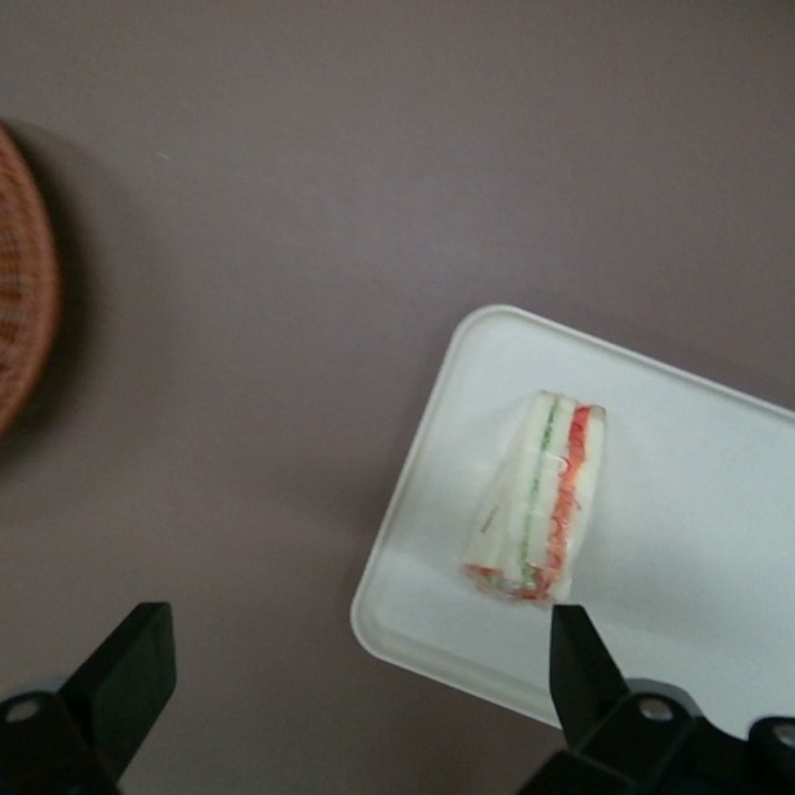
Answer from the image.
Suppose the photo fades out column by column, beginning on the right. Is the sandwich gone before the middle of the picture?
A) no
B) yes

B

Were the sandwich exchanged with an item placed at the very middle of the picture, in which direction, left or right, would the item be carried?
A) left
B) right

B

